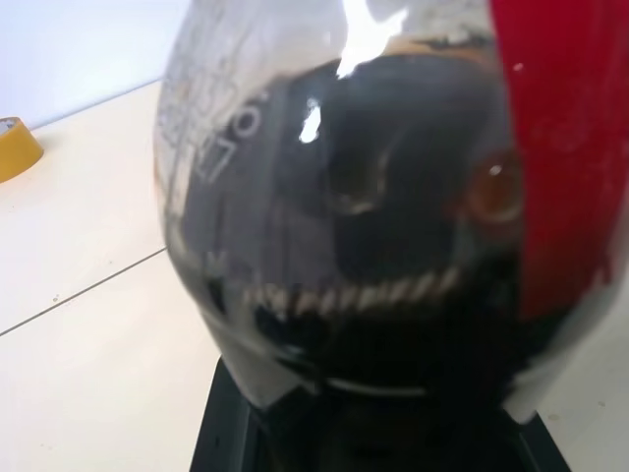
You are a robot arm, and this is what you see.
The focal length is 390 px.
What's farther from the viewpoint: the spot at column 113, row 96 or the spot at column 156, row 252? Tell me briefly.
The spot at column 113, row 96 sits farther back.
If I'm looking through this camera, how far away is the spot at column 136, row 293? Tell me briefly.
Around 23.7 centimetres.
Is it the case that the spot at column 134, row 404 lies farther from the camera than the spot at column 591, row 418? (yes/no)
yes
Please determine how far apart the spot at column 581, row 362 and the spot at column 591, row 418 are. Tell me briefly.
2.3 centimetres
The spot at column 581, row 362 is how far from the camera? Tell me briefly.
Estimated at 15.4 centimetres.
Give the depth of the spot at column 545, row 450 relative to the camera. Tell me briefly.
Roughly 7.0 centimetres.
